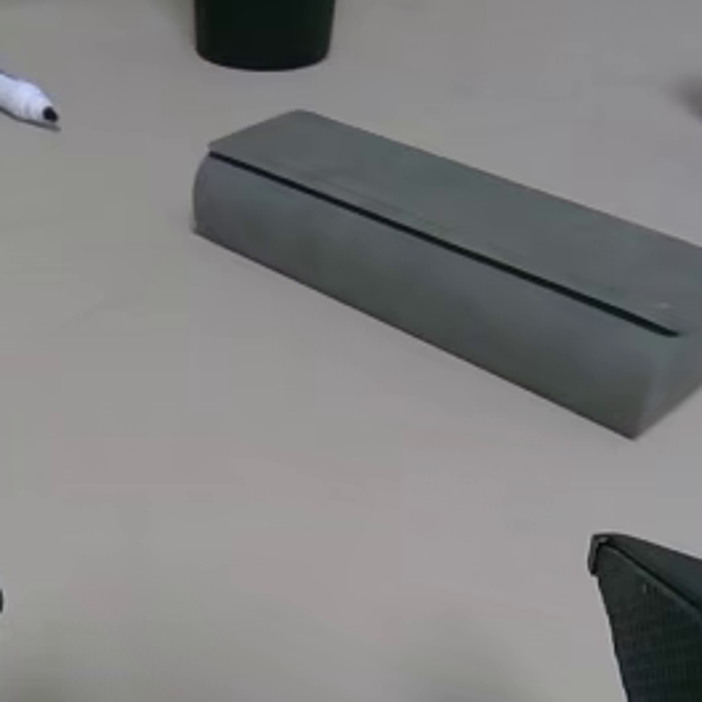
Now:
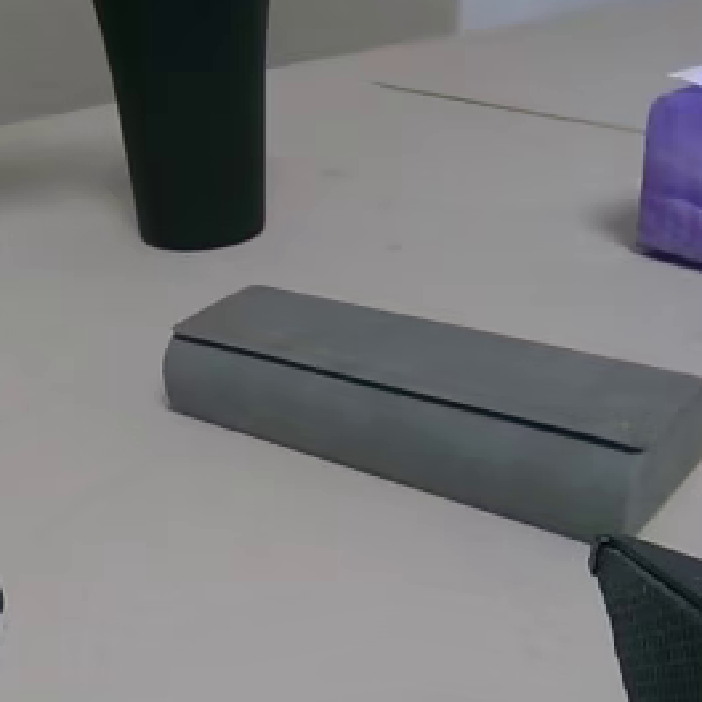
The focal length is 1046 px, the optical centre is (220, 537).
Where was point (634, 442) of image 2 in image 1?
[671, 325]
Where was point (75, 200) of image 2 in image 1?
out of view
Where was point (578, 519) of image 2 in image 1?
[596, 399]
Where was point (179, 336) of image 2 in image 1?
[214, 154]
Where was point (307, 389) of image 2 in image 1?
[337, 227]
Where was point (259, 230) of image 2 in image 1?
[321, 57]
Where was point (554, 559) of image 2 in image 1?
[566, 442]
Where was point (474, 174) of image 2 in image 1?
[561, 25]
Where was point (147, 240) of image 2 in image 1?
[202, 53]
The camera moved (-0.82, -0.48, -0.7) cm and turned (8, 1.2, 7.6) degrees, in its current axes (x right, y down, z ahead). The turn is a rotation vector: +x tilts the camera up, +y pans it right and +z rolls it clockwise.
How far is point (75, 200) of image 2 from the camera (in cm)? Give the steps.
Match in image 1: out of view, so can't triangulate
Depth ≈ 57.8 cm
